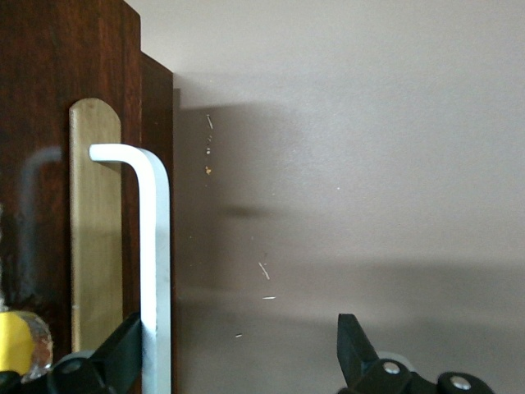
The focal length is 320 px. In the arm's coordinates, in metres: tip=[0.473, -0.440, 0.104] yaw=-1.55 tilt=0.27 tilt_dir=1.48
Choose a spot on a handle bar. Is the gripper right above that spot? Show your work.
Handle bar: at (154, 247)
Going straight down, the gripper lands at: (288, 265)
Gap right in the image ≈ -0.026 m
Gap up in the image ≈ 0.046 m
Image right, in the arm's axes = (cos(yaw), sin(yaw)) = (cos(-1.55), sin(-1.55)) = (0.021, -1.000)
Image up, in the arm's axes = (-sin(yaw), cos(yaw)) = (1.000, 0.021)
Move = gap right × image right + gap up × image up = -0.026 × (0.021, -1.000) + 0.046 × (1.000, 0.021) = (0.045, 0.027) m
Target = tip + move = (0.473, -0.440) + (0.045, 0.027) = (0.518, -0.413) m
Distance to move = √(0.045² + 0.027²) = 0.052 m
Lined up (within 0.02 m)? 0.052 ≥ 0.02, so no
